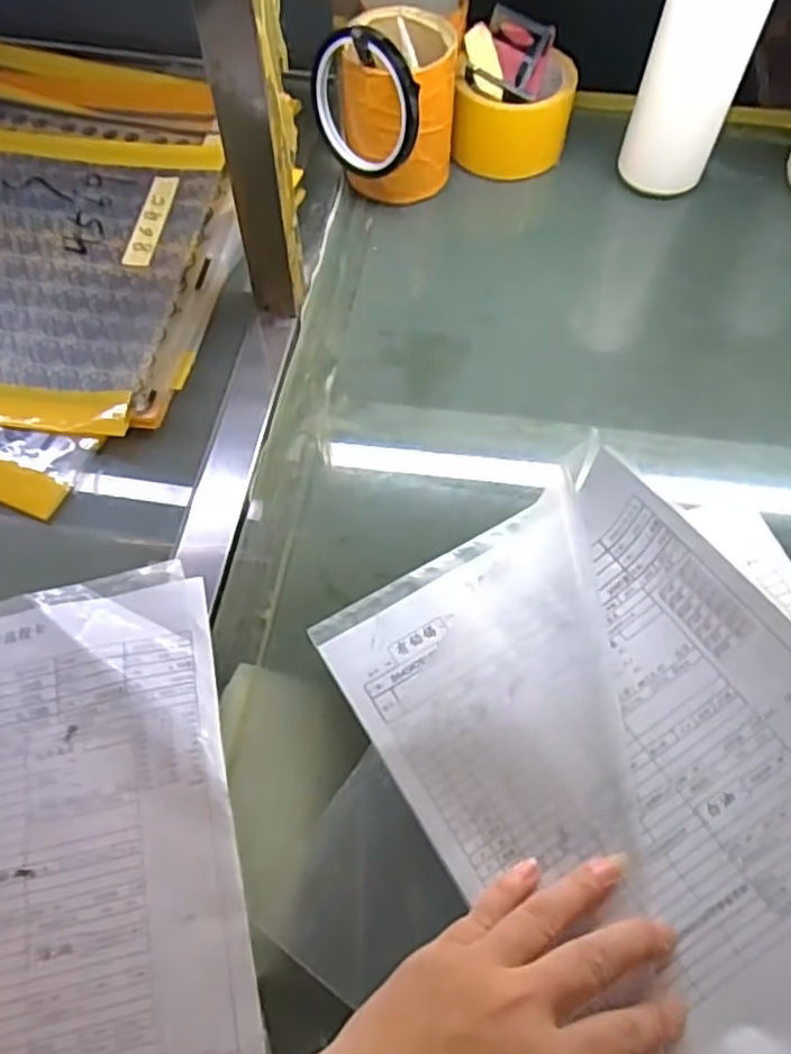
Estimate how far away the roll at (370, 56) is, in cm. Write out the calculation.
Edges: (364, 26), (365, 177)
True span ~ 10.5 cm
Span in the image = sqrt((365 - 364)**2 + (177 - 26)**2) = 151 px
Focal length ~ 750 px
Depth = focal length * true span / span in the image = 750 * 10.5 / 151 = 52.2 cm
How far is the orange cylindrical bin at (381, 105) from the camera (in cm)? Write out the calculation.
Edges: (395, 5), (395, 205)
True span ~ 14.8 cm
Span in the image = 205 - 5 = 200 px
Depth = focal length * true span / span in the image = 750 * 14.8 / 200 = 55.5 cm
